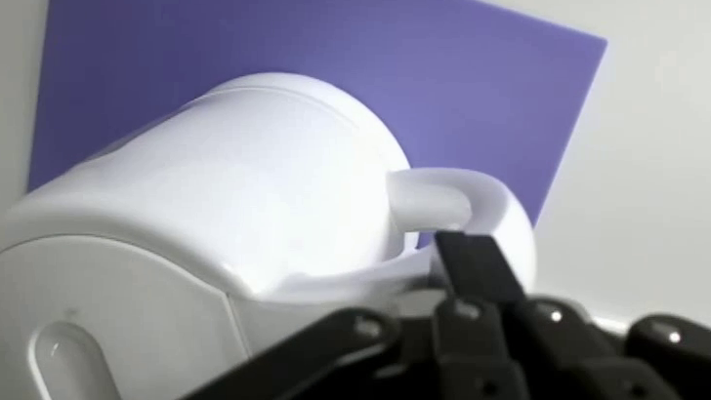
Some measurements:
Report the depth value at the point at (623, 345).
12.8 centimetres
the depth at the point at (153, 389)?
18.7 centimetres
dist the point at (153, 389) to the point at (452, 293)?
9.2 centimetres
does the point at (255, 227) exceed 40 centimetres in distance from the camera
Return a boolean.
false
